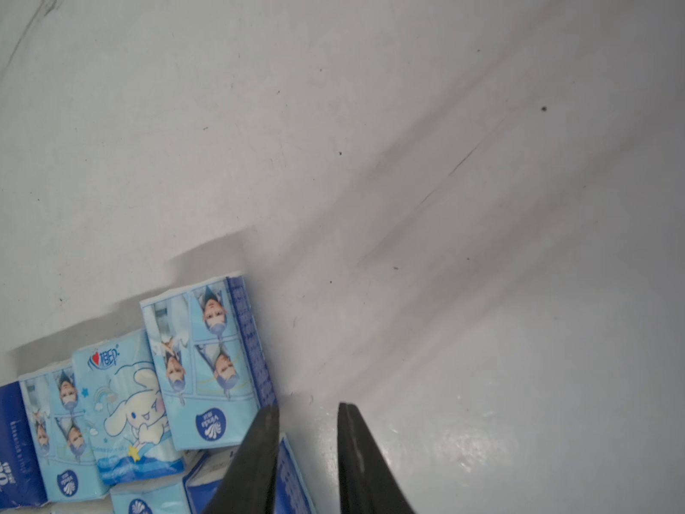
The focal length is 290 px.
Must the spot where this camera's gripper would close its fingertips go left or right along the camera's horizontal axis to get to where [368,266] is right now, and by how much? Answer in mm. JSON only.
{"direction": "right", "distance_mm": 23}

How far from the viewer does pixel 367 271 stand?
0.14 meters

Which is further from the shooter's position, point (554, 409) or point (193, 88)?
point (193, 88)

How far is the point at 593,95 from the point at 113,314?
10.68 inches

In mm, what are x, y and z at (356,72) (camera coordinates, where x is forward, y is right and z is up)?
(144, 6, 85)

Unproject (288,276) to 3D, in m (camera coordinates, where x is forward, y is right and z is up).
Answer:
(0.152, -0.030, -0.010)

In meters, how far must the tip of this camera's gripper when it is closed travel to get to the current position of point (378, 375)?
0.06

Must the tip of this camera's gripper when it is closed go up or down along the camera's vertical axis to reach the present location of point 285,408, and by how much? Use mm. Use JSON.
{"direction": "down", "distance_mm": 26}

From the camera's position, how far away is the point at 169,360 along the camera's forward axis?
0.439 feet

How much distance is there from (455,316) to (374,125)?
9.2 cm

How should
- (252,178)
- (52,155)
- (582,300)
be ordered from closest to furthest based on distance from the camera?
(582,300)
(252,178)
(52,155)

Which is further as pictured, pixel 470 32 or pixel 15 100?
pixel 15 100

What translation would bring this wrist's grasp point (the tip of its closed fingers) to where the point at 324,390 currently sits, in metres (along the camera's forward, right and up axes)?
(0.056, 0.002, -0.015)

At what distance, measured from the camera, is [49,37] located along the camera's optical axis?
0.18m

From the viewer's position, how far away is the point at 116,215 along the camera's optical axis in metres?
0.17

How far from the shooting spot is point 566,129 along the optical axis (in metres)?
0.13

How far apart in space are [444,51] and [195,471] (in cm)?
23.0

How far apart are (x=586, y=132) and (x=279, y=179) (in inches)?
5.28

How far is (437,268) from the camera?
0.14 meters

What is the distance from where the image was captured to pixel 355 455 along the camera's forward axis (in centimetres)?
7.1

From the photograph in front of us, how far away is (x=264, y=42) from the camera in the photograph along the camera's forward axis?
0.15 m

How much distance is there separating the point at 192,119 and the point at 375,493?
18.2 centimetres

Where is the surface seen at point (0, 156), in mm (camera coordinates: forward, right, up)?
(187, -261, 71)

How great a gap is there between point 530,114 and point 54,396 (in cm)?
27.9

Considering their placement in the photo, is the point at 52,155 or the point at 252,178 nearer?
the point at 252,178

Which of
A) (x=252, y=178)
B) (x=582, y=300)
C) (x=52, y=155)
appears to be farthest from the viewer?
(x=52, y=155)

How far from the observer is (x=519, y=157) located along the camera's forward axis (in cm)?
13.4
